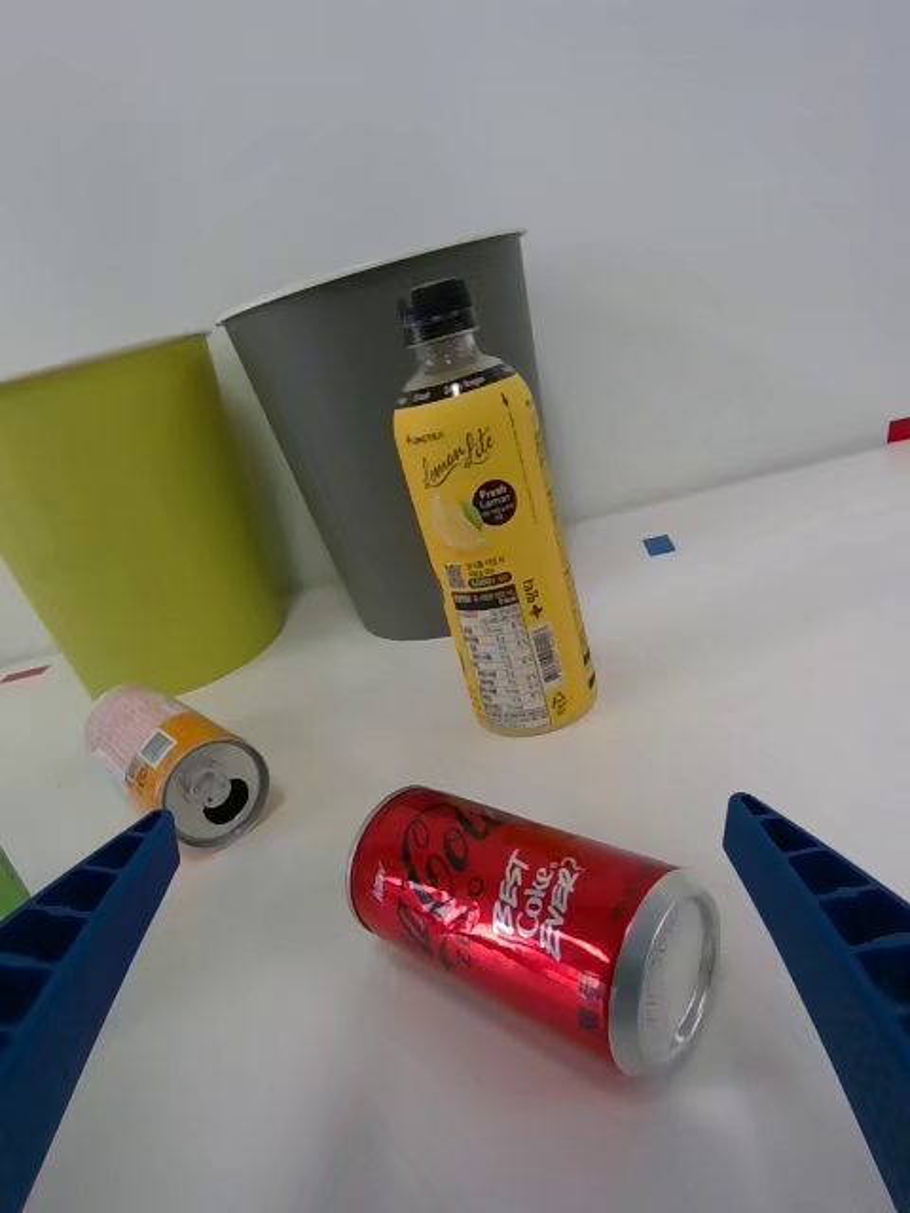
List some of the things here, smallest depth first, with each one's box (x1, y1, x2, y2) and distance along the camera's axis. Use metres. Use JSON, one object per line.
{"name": "red soda can", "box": [347, 787, 719, 1075], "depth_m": 0.179}
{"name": "yellow plastic bottle", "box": [394, 279, 595, 735], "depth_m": 0.305}
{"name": "gray trash bin", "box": [220, 229, 540, 639], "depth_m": 0.423}
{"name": "yellow-green trash bin", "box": [0, 334, 282, 696], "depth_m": 0.492}

